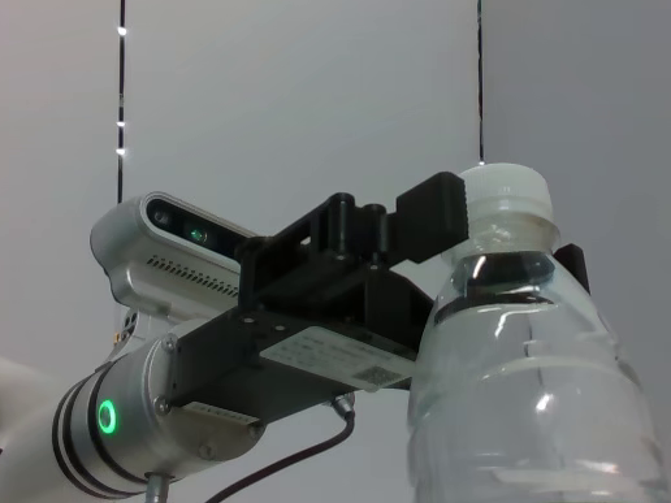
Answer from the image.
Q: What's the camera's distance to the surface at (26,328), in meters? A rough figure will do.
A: about 0.76 m
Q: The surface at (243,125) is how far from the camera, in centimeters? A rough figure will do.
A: about 83 cm
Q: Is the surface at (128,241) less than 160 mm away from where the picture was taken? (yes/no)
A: no
